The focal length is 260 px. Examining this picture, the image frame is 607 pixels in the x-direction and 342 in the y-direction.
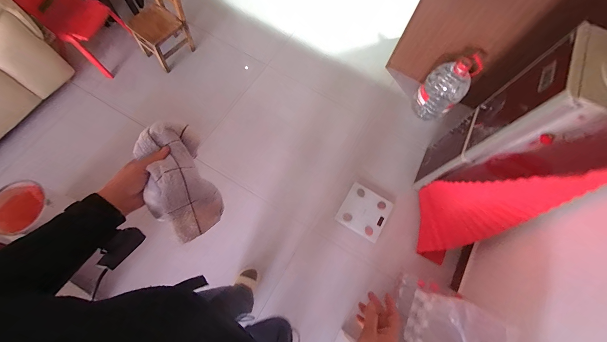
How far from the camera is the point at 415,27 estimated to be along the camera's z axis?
158.4cm

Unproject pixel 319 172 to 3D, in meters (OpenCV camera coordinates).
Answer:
(0.094, 0.009, 1.593)

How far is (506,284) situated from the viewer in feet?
3.753

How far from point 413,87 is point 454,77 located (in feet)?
1.250

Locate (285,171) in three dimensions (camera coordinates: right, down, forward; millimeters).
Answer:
(-109, 5, 1570)

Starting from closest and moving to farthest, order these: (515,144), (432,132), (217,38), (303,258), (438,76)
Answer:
(515,144) → (303,258) → (438,76) → (432,132) → (217,38)

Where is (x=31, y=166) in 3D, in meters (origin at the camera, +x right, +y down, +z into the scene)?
(-1.573, -0.027, 1.524)

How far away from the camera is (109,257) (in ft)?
1.351

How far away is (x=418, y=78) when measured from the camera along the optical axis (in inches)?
72.31

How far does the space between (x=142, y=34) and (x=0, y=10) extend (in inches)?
23.26

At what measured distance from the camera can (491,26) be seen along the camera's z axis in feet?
4.518

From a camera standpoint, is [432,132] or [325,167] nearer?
[325,167]

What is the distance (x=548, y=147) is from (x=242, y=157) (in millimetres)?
1390

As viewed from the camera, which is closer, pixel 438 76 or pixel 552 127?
pixel 552 127

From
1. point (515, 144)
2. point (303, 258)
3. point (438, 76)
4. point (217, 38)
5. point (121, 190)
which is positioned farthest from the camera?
point (217, 38)

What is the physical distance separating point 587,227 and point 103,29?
8.727 feet

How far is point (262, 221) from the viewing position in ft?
4.919

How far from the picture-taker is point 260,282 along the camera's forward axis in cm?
138.4

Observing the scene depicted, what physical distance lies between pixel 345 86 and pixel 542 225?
1.533 metres

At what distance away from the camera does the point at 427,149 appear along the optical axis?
1702 mm

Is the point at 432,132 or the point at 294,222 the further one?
the point at 432,132

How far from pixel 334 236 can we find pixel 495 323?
78.0 centimetres

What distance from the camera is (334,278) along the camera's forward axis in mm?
1396
